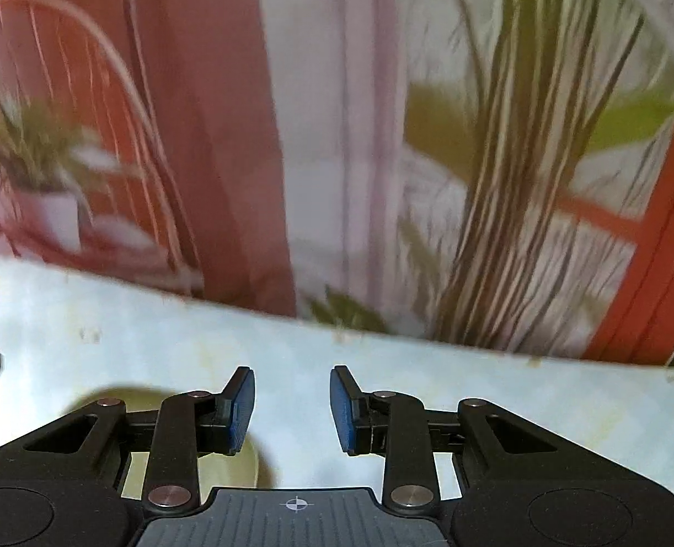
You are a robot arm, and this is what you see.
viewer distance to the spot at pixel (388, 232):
32.6 centimetres
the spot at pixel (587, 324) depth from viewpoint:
30.6 centimetres
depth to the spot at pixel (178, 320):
33.9 centimetres
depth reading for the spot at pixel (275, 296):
42.1 centimetres
